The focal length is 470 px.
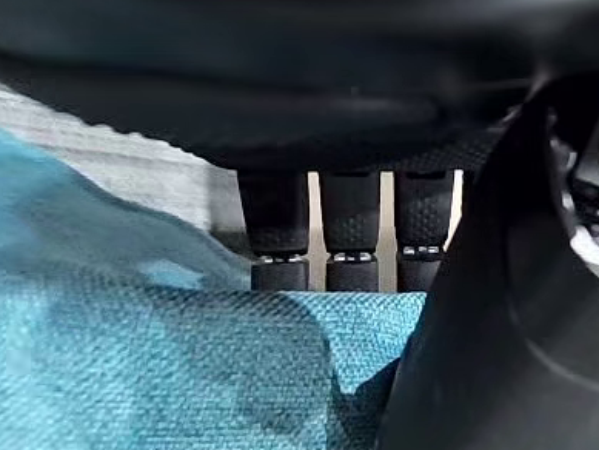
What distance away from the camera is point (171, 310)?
0.328ft

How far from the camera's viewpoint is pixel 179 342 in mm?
96

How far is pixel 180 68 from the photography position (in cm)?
6.5

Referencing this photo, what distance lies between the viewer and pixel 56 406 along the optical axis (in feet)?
0.322

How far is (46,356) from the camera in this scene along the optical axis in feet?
0.331

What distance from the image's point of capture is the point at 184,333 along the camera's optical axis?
0.319ft

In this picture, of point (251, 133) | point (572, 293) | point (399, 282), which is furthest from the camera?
point (399, 282)

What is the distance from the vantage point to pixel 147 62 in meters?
0.065

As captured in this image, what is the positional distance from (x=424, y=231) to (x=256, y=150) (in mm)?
60

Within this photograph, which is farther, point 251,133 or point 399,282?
point 399,282

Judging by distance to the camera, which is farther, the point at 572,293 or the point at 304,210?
the point at 304,210

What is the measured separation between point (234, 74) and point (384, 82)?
0.065 feet

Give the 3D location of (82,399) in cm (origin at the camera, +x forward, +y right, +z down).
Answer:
(9.6, -3.9, 3.2)

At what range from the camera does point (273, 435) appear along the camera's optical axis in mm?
88

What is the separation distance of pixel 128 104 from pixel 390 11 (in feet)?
0.133

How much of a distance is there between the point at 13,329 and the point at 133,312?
24 millimetres

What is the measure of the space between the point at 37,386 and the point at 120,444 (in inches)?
0.83

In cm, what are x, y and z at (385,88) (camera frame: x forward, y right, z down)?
(6.3, 1.2, -1.9)

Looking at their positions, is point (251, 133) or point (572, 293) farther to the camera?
point (251, 133)

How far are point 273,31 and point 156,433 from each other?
0.072 metres

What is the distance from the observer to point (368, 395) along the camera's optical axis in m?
0.089

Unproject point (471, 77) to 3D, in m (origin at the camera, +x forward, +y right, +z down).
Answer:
(0.058, 0.022, -0.019)

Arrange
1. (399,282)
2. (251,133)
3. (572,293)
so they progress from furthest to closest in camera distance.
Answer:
(399,282), (251,133), (572,293)
